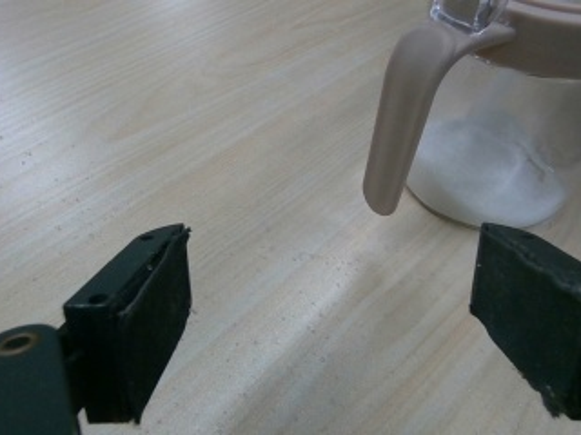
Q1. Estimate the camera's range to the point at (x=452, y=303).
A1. 151 mm

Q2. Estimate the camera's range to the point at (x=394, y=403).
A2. 130 mm

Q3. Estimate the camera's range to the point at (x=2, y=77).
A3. 261 mm

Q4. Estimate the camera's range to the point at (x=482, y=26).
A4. 107 mm

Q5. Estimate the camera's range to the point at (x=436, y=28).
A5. 108 mm

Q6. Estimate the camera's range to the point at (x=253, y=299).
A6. 155 mm

